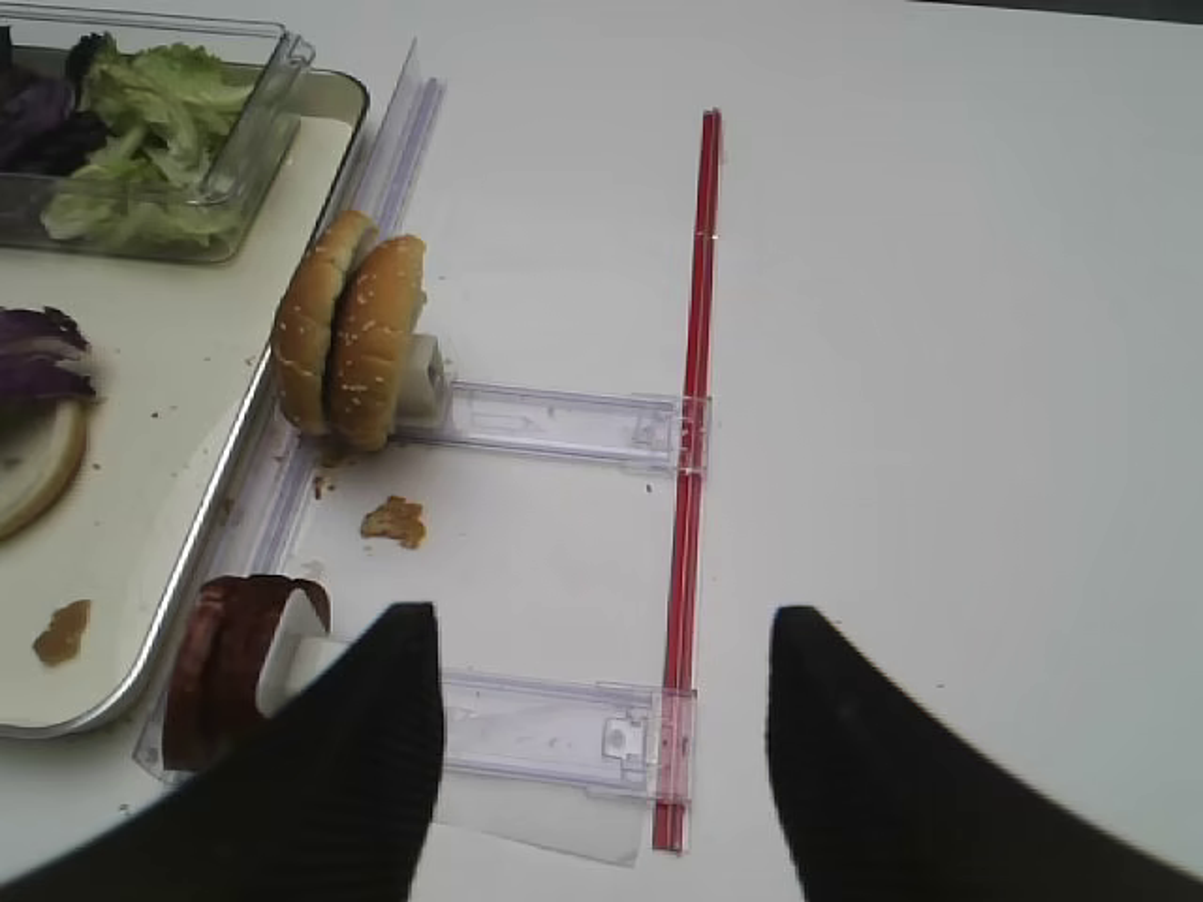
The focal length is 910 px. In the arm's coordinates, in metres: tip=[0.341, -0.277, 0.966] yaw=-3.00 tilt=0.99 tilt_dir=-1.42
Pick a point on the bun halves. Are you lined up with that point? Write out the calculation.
Bun halves: at (352, 337)
Spot straight below the gripper: (603, 885)
Error right in the image ≈ -0.090 m
Error up in the image ≈ 0.163 m
Image right, in the arm's axes = (cos(yaw), sin(yaw)) = (cos(-3.00), sin(-3.00)) = (-0.990, -0.141)
Image up, in the arm's axes = (-sin(yaw), cos(yaw)) = (0.141, -0.990)
Move = error right × image right + error up × image up = -0.090 × (-0.990, -0.141) + 0.163 × (0.141, -0.990) = (0.112, -0.149) m
Goal = tip + move = (0.341, -0.277) + (0.112, -0.149) = (0.453, -0.426) m
Distance to move = √(0.112² + (-0.149)²) = 0.186 m
Lined up (within 0.02 m)? 0.186 ≥ 0.02, so no
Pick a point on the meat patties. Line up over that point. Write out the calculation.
Meat patties: at (226, 668)
Spot straight below the gripper: (603, 885)
Error right in the image ≈ -0.116 m
Error up in the image ≈ 0.052 m
Image right, in the arm's axes = (cos(yaw), sin(yaw)) = (cos(-3.00), sin(-3.00)) = (-0.990, -0.141)
Image up, in the arm's axes = (-sin(yaw), cos(yaw)) = (0.141, -0.990)
Move = error right × image right + error up × image up = -0.116 × (-0.990, -0.141) + 0.052 × (0.141, -0.990) = (0.122, -0.035) m
Goal = tip + move = (0.341, -0.277) + (0.122, -0.035) = (0.463, -0.312) m
Distance to move = √(0.122² + (-0.035)²) = 0.127 m
Lined up to begin with (within 0.02 m)? 0.127 ≥ 0.02, so no
